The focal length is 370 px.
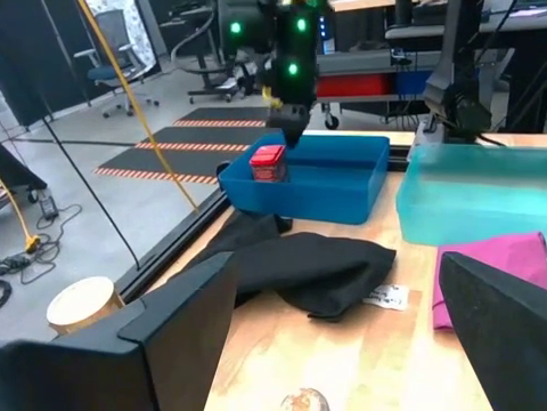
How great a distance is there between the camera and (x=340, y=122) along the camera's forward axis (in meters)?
3.141

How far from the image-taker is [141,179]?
3.012 m

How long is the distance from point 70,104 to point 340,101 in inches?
172.66

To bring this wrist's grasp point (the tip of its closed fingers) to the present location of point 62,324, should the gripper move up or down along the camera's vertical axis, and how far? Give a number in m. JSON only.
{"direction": "down", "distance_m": 0.082}

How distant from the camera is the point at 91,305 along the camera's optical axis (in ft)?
1.127

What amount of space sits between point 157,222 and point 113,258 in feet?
1.190

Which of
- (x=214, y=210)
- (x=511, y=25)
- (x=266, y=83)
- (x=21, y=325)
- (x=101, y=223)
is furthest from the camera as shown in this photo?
(x=101, y=223)

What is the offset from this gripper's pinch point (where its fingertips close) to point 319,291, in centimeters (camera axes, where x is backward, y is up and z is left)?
(-30.6, -7.7, -3.4)

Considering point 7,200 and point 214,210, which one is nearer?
point 214,210

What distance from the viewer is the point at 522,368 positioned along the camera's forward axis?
0.224 feet

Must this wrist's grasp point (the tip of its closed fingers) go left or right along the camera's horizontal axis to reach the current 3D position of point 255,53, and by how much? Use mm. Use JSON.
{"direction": "left", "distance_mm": 41}

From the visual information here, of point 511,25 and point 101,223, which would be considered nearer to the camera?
point 511,25

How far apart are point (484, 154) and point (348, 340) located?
0.372m

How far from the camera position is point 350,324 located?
1.308 feet

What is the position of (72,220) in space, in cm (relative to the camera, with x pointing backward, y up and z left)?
(-264.8, -10.7, 138.2)

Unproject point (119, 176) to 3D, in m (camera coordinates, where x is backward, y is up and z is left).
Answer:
(-3.146, 0.239, 1.266)

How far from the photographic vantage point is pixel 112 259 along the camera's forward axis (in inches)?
84.38

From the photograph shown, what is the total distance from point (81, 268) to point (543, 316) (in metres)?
2.367

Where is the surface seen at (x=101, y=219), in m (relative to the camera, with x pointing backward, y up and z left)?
(-2.566, -0.096, 1.146)

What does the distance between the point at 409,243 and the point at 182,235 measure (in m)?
0.338

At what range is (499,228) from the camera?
41.3cm

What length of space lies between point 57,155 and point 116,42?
6.323 feet

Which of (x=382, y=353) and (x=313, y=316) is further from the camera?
(x=313, y=316)

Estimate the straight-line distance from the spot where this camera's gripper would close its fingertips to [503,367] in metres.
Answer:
0.048

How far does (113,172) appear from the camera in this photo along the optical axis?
3241 mm

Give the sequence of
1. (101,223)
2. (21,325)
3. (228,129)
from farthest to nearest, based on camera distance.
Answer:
(228,129)
(101,223)
(21,325)

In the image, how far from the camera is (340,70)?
7.425 ft
